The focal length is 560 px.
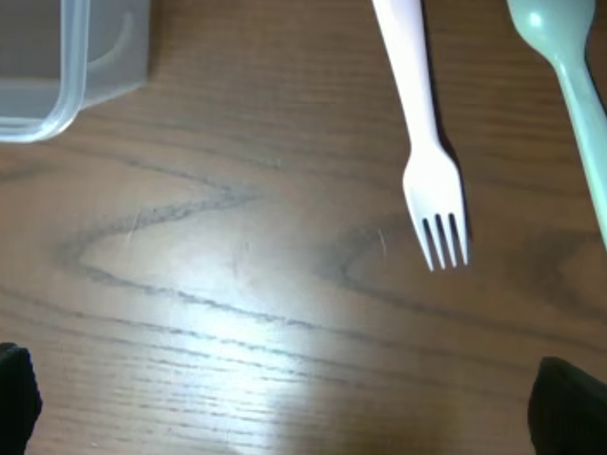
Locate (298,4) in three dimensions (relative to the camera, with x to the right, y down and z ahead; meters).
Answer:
(-0.002, -0.100, 0.245)

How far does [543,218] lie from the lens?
0.871 ft

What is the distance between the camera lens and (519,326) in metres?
0.28

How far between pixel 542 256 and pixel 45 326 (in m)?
0.26

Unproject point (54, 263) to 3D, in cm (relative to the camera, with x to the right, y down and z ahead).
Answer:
(-13.2, 1.9, 29.2)

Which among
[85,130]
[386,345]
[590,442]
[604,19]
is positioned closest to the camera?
[590,442]

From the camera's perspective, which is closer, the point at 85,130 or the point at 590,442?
the point at 590,442

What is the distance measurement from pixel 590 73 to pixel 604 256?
3.35 inches

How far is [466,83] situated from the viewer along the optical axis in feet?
0.82

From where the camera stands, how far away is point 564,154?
256 millimetres

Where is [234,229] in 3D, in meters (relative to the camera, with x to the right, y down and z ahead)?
(-0.035, 0.001, 0.279)

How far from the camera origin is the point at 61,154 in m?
0.27

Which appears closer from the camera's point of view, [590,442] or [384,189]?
[590,442]

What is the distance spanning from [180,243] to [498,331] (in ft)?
0.54

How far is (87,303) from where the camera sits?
297 millimetres

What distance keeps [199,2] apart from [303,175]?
9.3 cm

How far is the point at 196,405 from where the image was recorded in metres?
0.31

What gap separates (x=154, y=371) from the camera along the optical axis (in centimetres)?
30.6

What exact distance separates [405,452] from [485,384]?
57 mm

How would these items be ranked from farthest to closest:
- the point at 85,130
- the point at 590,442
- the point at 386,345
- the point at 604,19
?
the point at 386,345 > the point at 85,130 > the point at 604,19 > the point at 590,442

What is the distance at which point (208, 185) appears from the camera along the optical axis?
273 millimetres

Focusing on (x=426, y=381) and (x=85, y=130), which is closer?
(x=85, y=130)

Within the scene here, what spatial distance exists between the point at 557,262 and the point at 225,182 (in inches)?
6.38
